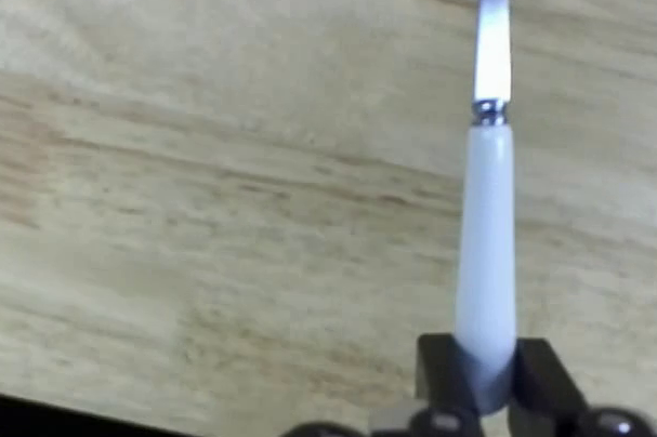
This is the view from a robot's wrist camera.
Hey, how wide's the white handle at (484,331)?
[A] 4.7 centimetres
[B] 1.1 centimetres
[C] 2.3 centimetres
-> [B]
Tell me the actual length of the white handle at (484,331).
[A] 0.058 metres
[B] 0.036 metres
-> [A]
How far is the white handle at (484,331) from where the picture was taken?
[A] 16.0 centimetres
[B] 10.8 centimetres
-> [A]
